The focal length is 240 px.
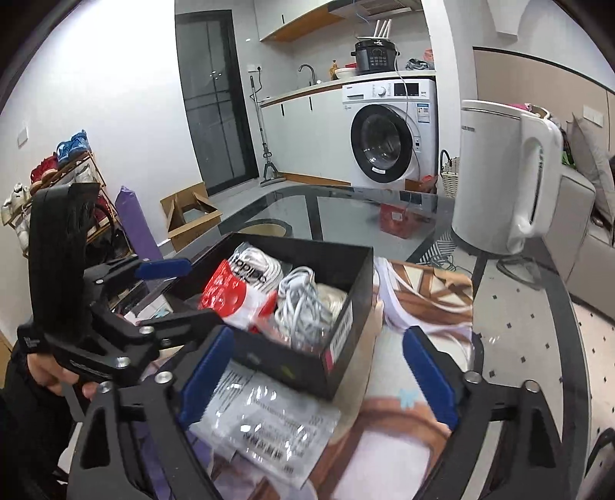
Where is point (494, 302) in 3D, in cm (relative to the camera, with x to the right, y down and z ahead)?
(68.3, 14.0, 72.7)

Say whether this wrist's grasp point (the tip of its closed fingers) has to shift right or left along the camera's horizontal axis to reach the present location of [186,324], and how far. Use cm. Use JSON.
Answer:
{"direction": "left", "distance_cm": 7.9}

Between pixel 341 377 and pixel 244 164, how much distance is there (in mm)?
2492

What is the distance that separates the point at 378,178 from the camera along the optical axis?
132.1 centimetres

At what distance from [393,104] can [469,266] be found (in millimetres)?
1167

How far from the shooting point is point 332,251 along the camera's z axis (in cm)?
22.6

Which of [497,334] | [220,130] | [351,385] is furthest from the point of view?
[220,130]

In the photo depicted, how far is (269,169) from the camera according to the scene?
2.31m

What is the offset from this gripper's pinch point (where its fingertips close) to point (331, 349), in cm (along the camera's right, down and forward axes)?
(0.7, 1.5, 1.2)

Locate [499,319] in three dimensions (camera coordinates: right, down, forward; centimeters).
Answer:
(66.4, 19.3, 66.2)

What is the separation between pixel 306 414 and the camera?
0.16 metres

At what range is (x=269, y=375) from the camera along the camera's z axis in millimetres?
183

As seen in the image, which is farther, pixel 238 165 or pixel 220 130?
pixel 238 165

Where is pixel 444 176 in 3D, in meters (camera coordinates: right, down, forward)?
(0.545, -0.390, 0.862)

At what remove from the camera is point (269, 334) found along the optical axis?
0.18 meters

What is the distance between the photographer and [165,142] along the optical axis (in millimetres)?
1122

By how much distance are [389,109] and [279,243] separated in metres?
1.18

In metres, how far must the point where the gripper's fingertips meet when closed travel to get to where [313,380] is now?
0.05

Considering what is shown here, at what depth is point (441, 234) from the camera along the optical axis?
361 mm

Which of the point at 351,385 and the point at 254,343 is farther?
the point at 351,385

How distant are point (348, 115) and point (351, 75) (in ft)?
1.12

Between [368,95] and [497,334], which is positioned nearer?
[497,334]

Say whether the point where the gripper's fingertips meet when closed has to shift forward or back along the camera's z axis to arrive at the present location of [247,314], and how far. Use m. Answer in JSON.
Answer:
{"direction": "forward", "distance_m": 0.064}

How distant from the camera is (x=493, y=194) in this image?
10.09 inches

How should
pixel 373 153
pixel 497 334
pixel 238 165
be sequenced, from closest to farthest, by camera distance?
pixel 497 334, pixel 373 153, pixel 238 165

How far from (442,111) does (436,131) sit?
13.0 centimetres

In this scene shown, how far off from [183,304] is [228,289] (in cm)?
4.5
